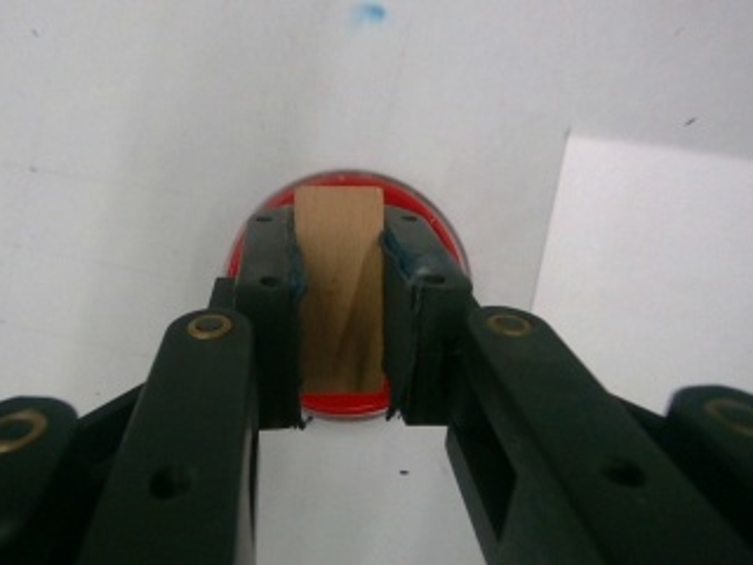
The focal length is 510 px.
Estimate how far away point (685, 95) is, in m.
0.161
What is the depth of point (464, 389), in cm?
8.0
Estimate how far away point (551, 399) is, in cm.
6.2
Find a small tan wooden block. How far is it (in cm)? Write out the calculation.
Location: (337, 213)
Opposite edges: (338, 189), (338, 391)
Span in pixels = 391 - 189 = 202 px
True span ≈ 3.9 cm
Depth = focal length · true span / span in pixels = 510 · 3.9 / 202 = 9.8 cm
